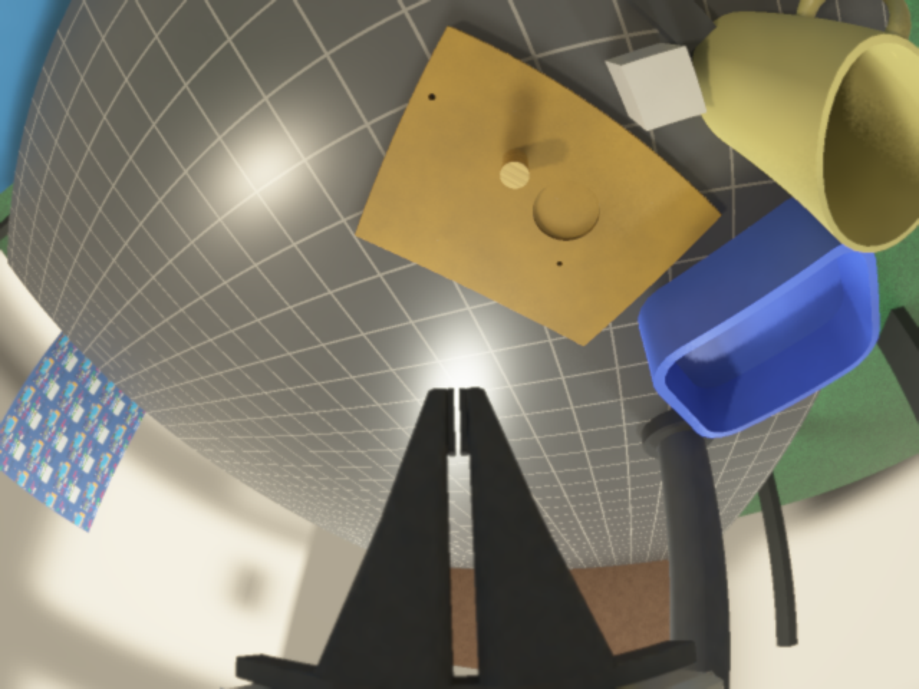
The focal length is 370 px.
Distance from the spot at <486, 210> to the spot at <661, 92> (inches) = 5
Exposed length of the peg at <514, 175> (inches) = 1
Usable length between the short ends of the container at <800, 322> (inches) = 7
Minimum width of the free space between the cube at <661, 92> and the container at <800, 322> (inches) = 4
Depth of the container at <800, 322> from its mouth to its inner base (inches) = 2
